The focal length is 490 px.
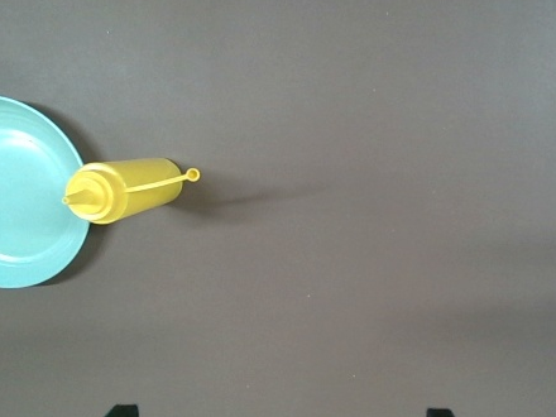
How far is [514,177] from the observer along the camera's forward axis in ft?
1.58

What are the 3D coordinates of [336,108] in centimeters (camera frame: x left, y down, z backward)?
(-5.9, -10.0, -49.4)

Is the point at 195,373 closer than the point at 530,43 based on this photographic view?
No

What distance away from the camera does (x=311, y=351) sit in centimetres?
53.2

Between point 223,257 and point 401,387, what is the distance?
0.24 meters

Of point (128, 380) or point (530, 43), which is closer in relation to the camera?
point (530, 43)

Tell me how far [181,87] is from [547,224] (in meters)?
0.40

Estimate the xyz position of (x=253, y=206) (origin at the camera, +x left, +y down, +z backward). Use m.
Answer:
(0.025, -0.002, -0.517)

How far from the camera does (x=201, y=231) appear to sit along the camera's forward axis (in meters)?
0.53

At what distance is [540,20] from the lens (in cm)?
45.9

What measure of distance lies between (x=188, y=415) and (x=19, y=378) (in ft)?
0.67

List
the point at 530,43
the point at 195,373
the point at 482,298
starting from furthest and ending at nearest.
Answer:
the point at 195,373
the point at 482,298
the point at 530,43

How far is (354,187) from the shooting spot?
501 mm

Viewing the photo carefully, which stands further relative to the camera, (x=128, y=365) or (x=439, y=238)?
(x=128, y=365)

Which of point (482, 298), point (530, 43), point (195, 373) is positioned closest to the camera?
point (530, 43)

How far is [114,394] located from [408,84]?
47.4 centimetres

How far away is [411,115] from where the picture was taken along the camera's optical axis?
0.49m

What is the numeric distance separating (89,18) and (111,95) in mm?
76

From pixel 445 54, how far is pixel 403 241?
19.0 cm

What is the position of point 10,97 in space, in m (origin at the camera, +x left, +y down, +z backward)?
(0.276, -0.114, -0.537)

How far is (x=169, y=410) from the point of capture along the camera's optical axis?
0.56 meters

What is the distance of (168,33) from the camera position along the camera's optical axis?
1.660ft

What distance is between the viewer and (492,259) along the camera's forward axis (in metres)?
0.49
